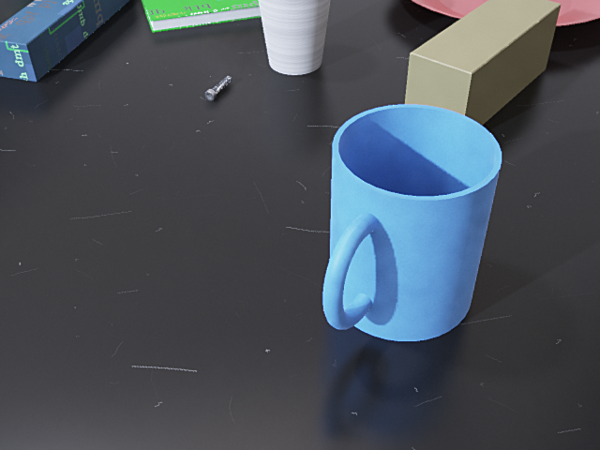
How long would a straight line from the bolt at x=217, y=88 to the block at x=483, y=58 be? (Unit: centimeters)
21.9

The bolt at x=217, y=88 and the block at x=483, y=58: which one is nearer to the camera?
block

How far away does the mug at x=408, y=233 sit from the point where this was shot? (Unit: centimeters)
34.2

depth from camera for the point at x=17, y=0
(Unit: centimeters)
75.6

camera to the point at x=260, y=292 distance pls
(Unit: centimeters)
42.4

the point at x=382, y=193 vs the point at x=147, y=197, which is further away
point at x=147, y=197

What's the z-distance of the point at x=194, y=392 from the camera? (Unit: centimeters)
36.9

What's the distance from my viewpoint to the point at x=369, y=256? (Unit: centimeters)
36.1

